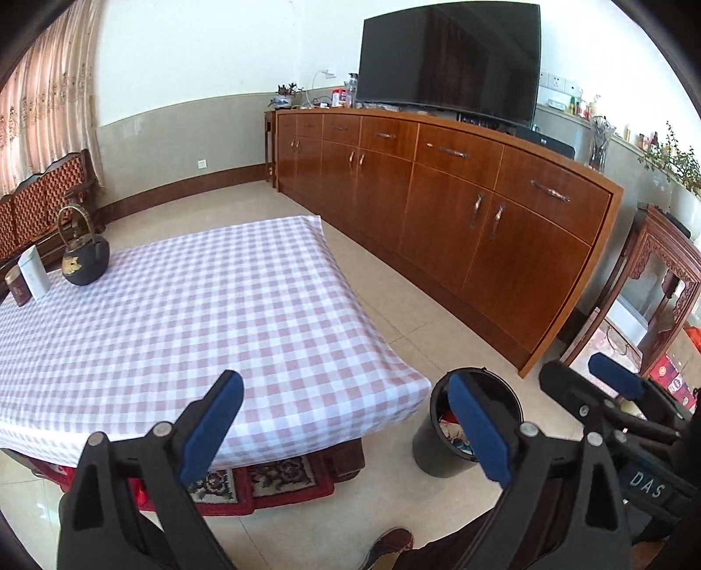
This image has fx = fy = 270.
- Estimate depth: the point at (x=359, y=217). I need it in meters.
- I'd estimate 1.422 m.
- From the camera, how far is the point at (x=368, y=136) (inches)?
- It's roughly 44.5 in from the lens.
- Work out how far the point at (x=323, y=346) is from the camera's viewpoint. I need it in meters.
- Roughly 0.341 m from the viewpoint.
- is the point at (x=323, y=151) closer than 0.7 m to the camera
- No
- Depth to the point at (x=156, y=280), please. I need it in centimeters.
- It's 43.8 cm away.
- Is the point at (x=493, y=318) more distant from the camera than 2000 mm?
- No
